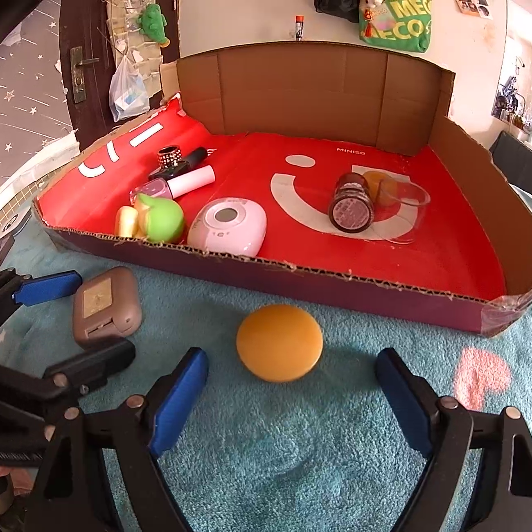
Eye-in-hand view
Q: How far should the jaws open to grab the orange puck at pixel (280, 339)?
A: 3.7 centimetres
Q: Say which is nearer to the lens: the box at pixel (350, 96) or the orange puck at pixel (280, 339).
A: The orange puck
